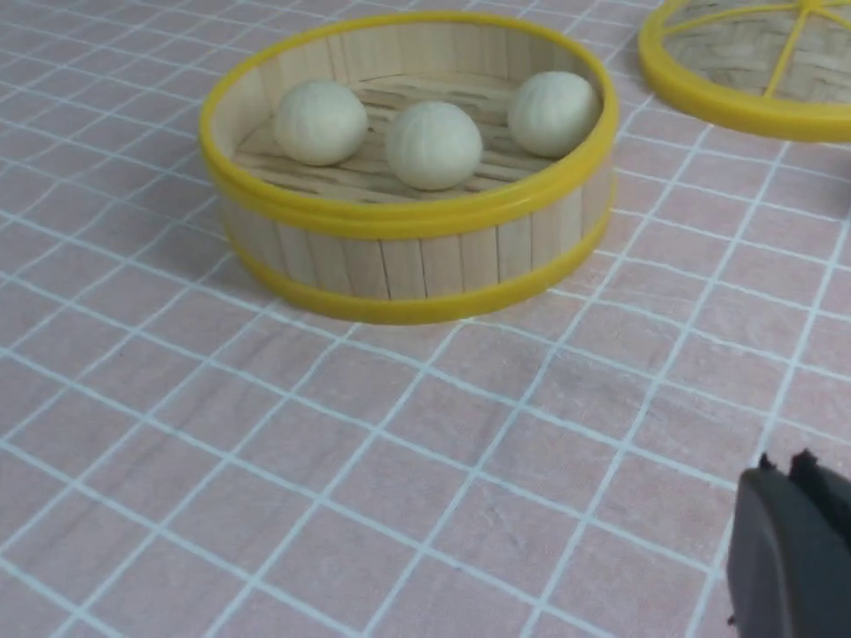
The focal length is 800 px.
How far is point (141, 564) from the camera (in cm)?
32.0
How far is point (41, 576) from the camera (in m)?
0.315
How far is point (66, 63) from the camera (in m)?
0.674
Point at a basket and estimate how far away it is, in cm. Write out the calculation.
Pixel: (374, 251)
Endpoints: (220, 192), (613, 143)
Apparent size = sqrt((613 - 220)**2 + (192 - 143)**2) = 396 px
Actual size ~ 19.9 cm
Depth = focal length * actual size / apparent size = 800 * 19.9 / 396 = 40.2 cm
